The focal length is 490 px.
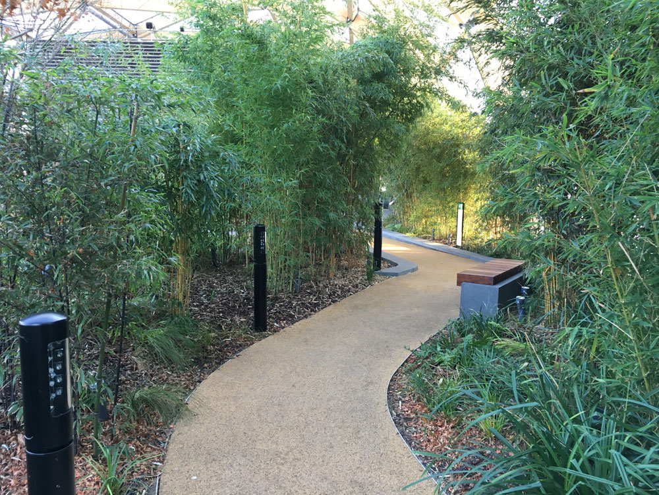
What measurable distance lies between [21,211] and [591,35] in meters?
2.84

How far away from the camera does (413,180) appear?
34.5ft

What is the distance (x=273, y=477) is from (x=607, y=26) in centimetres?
256

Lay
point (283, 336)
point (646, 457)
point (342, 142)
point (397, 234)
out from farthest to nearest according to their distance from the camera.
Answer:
point (397, 234)
point (342, 142)
point (283, 336)
point (646, 457)

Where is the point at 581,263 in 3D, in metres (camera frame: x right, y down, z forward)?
(1.35, 0.08, 2.62)

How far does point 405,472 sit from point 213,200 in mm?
2272

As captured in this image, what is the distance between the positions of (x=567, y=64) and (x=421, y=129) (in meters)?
7.03

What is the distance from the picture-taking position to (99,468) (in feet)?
6.81

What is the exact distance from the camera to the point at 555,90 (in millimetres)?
2844

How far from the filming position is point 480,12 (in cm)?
385

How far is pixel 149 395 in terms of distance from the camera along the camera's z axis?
260cm

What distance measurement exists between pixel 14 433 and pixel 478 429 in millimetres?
2209

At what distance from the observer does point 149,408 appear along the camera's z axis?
2.57 m

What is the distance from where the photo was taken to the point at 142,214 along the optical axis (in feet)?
7.09

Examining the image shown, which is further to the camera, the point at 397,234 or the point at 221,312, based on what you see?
the point at 397,234

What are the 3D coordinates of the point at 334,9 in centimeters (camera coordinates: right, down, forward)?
(11, -547, 1129)

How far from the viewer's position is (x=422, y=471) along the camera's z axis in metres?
2.16

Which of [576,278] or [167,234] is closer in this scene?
[576,278]

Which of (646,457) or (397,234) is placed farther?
(397,234)

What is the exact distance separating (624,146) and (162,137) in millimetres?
1989

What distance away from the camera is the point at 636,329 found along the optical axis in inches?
68.6

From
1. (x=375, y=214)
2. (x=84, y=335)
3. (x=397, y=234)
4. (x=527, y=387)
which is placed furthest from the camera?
(x=397, y=234)

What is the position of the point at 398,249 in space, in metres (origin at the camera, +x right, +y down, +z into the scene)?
(1.30, 0.03, 9.23)
